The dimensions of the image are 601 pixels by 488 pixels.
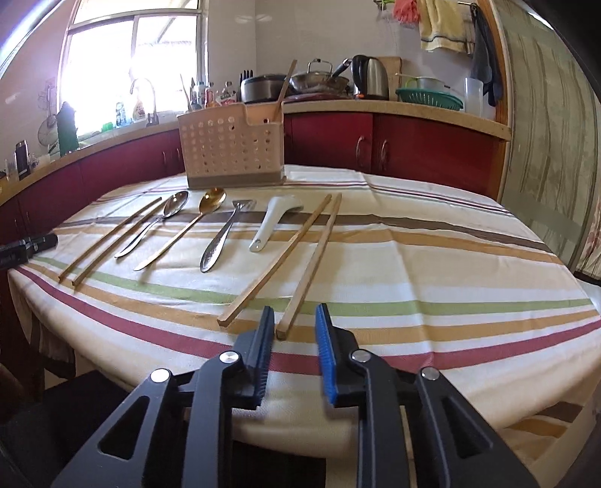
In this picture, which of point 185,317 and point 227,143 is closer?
point 185,317

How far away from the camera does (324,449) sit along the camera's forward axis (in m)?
0.068

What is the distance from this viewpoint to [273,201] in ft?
0.845

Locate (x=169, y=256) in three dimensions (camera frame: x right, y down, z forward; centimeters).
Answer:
(-11.6, 0.0, 19.4)

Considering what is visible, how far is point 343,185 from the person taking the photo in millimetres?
353

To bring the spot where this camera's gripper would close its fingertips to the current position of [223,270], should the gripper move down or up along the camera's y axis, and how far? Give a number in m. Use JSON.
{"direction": "up", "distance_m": 0.026}

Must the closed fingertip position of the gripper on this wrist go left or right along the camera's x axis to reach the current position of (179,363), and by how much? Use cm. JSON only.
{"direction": "left", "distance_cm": 6.2}

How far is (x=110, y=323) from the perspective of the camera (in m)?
0.121

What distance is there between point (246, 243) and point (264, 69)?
1893mm

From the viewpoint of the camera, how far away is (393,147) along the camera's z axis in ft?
1.926

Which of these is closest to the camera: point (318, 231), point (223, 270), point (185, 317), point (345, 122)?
point (185, 317)

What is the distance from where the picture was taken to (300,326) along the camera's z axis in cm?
12.7

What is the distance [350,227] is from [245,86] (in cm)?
124.1

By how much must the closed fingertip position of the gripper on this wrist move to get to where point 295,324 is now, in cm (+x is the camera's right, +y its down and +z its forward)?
(0.0, 0.2, -0.1)

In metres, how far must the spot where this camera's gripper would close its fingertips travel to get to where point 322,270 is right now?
0.054

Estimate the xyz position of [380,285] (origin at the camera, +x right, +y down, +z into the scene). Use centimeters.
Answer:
(6.1, 2.0, 15.3)

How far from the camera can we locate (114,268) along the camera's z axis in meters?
0.178

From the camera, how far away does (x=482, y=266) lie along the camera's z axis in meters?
0.165

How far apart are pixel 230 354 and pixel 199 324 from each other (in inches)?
2.44

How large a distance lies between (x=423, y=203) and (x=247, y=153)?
28.5 cm

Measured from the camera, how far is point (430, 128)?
1.565 feet

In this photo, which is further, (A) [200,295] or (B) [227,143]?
(B) [227,143]

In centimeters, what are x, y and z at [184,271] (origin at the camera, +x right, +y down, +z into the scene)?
(-8.9, 1.2, 17.4)

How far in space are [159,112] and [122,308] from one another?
1626 mm

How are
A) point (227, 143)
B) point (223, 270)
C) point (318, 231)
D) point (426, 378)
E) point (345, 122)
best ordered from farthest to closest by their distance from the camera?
1. point (345, 122)
2. point (227, 143)
3. point (318, 231)
4. point (223, 270)
5. point (426, 378)

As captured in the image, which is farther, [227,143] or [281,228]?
[227,143]

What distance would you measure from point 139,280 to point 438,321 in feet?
0.746
